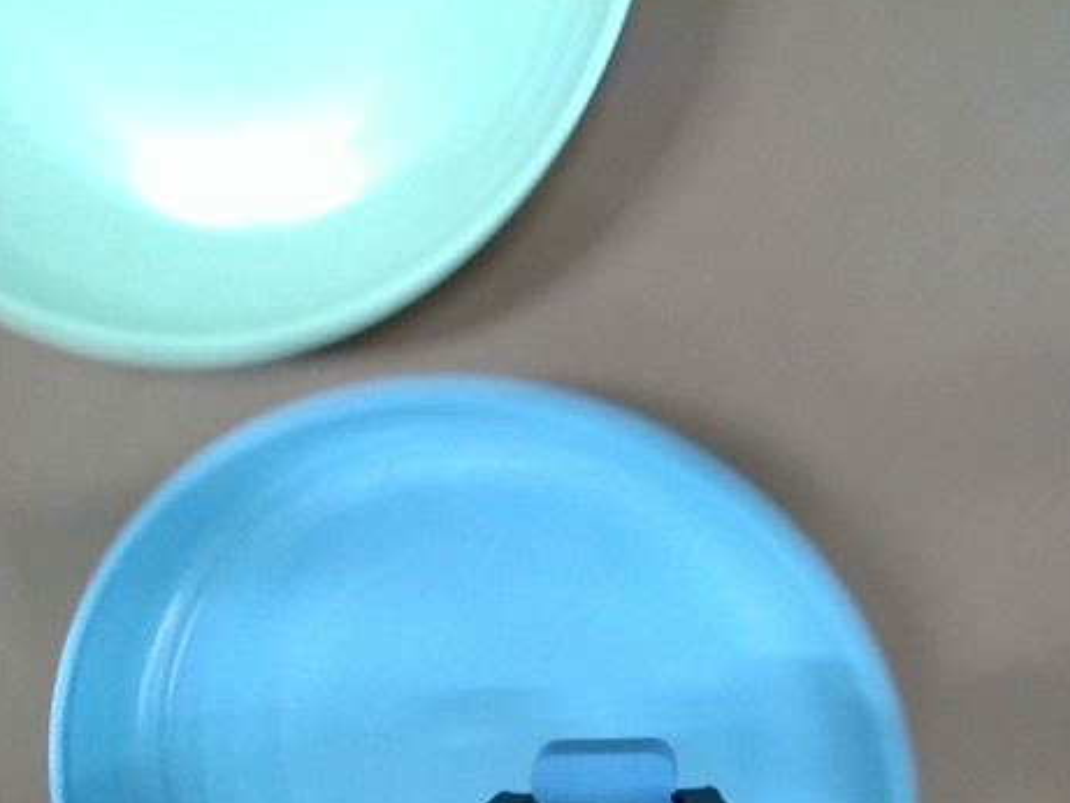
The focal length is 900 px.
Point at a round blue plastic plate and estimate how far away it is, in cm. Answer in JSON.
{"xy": [411, 583], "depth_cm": 21.5}
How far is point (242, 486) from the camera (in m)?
0.20
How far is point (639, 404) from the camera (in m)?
0.21
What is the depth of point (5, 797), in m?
0.25
